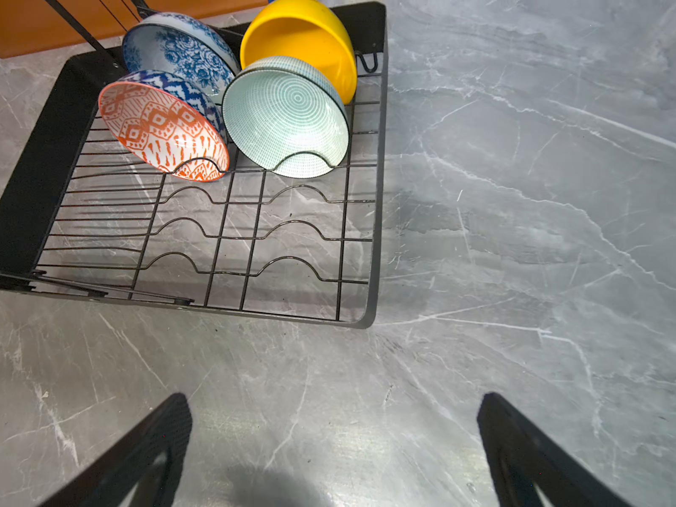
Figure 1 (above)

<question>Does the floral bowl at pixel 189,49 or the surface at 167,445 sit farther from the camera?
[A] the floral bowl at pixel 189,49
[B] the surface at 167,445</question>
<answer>[A]</answer>
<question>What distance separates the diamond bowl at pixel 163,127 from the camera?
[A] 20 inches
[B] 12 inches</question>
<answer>[B]</answer>
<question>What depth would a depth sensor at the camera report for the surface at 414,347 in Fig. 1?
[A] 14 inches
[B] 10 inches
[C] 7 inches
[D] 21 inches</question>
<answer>[B]</answer>
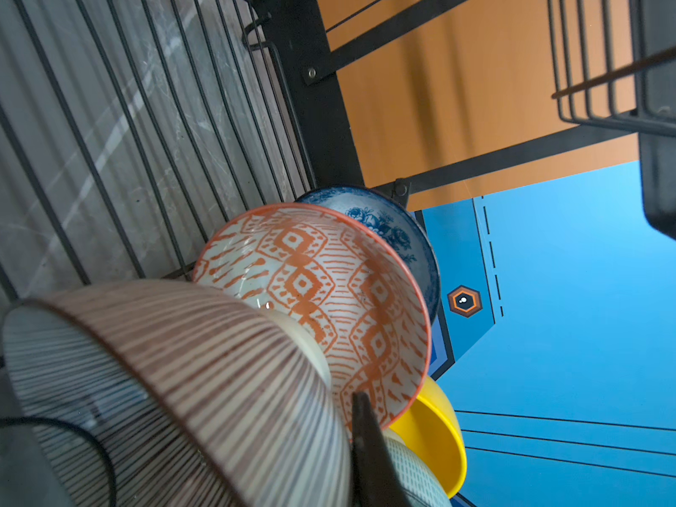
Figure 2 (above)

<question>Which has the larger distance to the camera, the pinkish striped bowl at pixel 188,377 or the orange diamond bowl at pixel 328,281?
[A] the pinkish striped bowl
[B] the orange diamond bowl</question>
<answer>[B]</answer>
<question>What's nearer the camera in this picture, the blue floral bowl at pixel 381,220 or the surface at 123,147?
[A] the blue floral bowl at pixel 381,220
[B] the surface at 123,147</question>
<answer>[B]</answer>
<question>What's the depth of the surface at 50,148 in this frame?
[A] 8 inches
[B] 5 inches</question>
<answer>[B]</answer>
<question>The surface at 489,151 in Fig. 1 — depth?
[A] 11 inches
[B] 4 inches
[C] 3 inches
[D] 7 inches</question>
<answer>[A]</answer>
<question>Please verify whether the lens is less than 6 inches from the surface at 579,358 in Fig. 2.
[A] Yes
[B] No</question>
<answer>[B]</answer>
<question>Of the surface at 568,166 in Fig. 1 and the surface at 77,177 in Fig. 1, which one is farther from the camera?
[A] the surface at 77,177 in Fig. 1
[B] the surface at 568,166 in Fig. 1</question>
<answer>[A]</answer>
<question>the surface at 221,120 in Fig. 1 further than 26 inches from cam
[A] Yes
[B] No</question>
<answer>[B]</answer>
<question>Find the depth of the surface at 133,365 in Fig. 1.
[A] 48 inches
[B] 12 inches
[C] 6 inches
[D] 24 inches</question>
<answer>[B]</answer>
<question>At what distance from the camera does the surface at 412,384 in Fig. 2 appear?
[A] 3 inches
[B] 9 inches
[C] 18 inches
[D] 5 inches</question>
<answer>[D]</answer>
